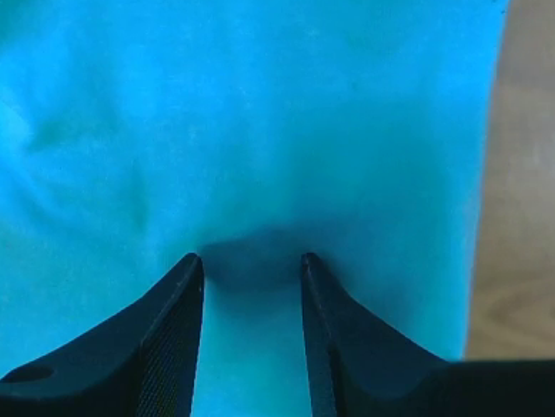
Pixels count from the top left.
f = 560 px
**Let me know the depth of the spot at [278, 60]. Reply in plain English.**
From the lens, the spot at [278, 60] is about 12 centimeters away.

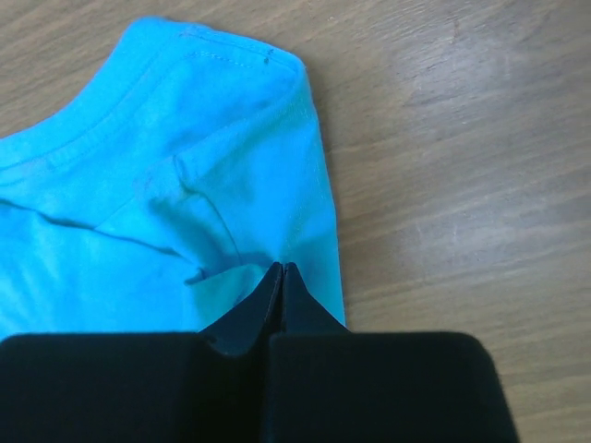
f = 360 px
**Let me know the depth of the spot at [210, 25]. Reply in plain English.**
From the lens, the spot at [210, 25] is about 14 centimeters away.

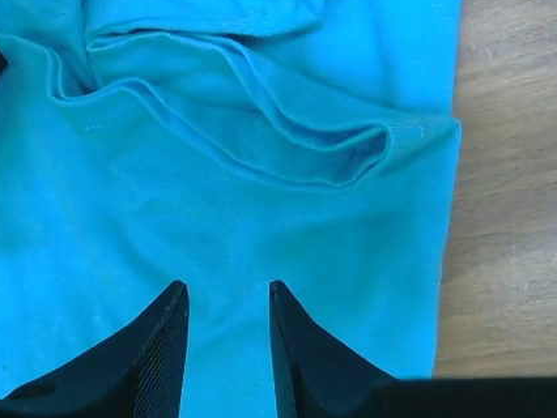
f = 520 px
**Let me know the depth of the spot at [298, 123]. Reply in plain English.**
From the lens, the spot at [298, 123] is about 15 centimeters away.

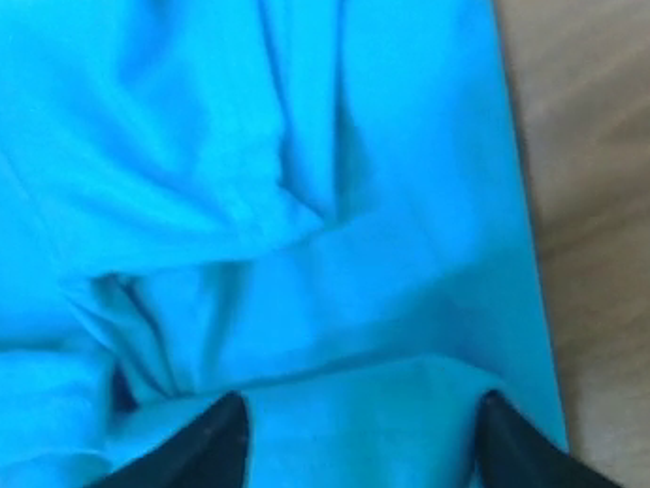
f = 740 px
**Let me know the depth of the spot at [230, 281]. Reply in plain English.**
From the lens, the spot at [230, 281] is about 20 centimeters away.

